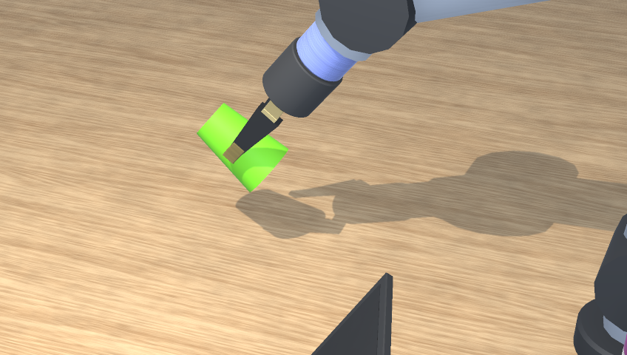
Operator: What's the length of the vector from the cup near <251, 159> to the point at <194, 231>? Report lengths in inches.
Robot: 6.5 inches
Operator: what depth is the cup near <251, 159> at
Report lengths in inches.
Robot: 47.2 inches
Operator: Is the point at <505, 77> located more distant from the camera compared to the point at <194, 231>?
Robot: Yes
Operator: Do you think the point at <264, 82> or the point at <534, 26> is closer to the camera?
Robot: The point at <264, 82>
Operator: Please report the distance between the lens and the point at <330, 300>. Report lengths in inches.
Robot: 46.7 inches
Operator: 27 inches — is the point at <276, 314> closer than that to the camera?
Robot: No
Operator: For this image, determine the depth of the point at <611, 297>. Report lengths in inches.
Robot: 40.8 inches
